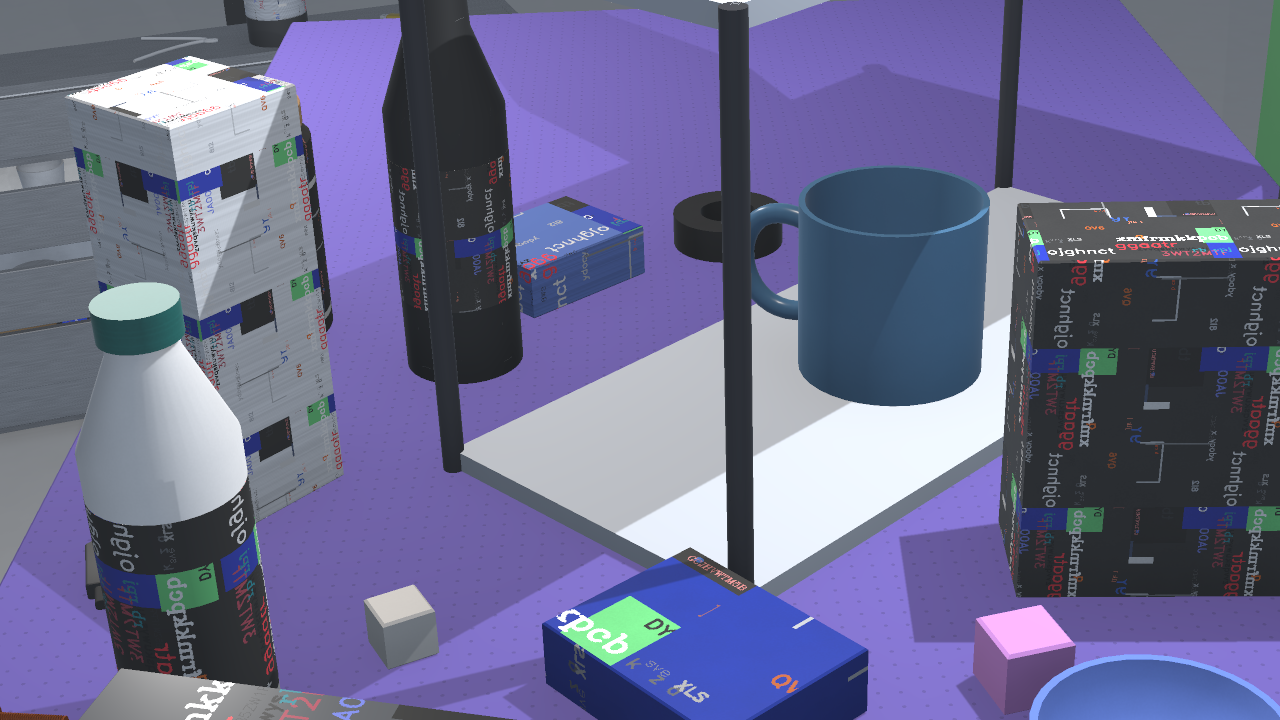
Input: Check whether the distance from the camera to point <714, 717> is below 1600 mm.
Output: Yep.
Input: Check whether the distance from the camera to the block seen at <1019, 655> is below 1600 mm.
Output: Yep.
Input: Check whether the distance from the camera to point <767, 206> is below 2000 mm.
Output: Yep.
